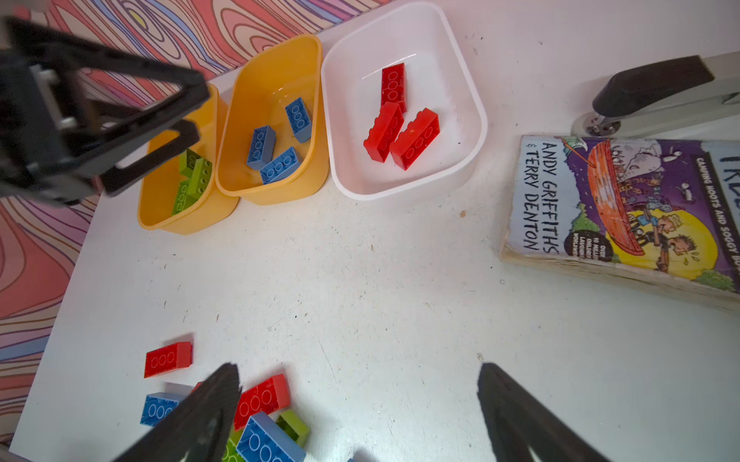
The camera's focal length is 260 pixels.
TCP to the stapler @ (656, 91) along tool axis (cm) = 16.8
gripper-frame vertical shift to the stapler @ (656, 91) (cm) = 8.6 up
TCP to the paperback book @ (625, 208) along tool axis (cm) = 13.4
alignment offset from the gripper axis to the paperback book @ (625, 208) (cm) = 22.5 to the right, then 0.5 up
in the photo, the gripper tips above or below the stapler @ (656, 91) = below
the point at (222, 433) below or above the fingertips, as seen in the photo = below
